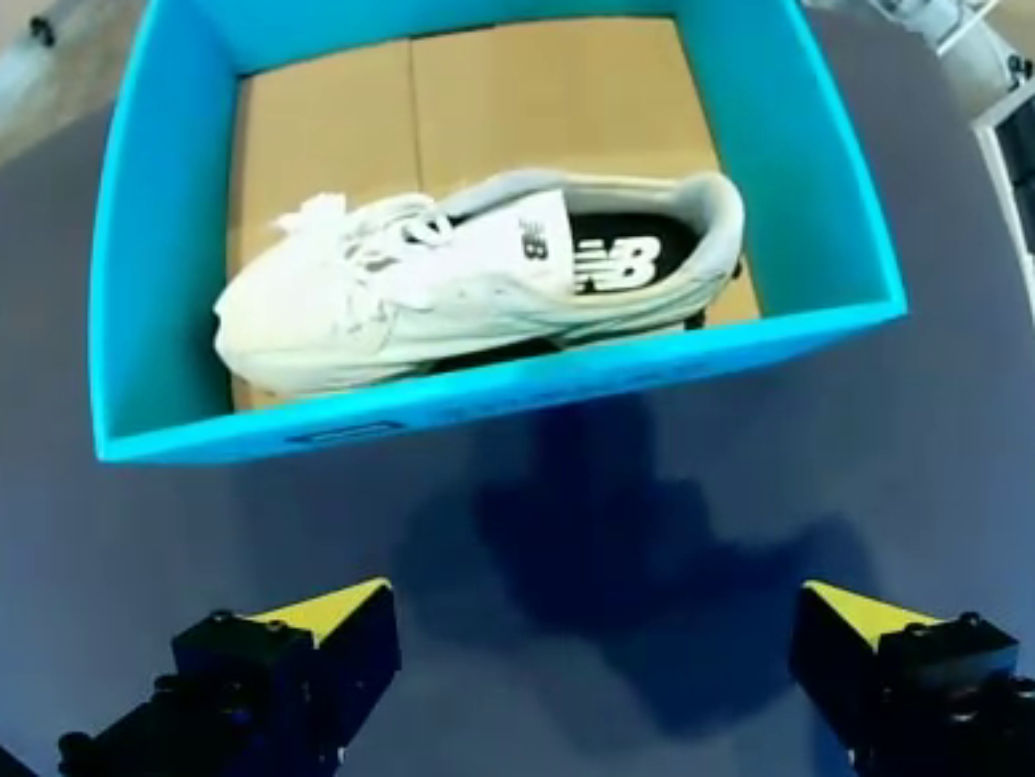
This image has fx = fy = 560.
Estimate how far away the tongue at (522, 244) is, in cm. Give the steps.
Actual span: about 5.6 cm
Edge pixels: (450, 244), (573, 244)
Apparent span = 573 - 450 = 123 px
Distance = focal length * actual span / apparent span = 560 * 5.6 / 123 = 25.5 cm
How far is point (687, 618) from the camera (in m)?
0.339
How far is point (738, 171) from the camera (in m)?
0.356
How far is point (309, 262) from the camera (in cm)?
24.9
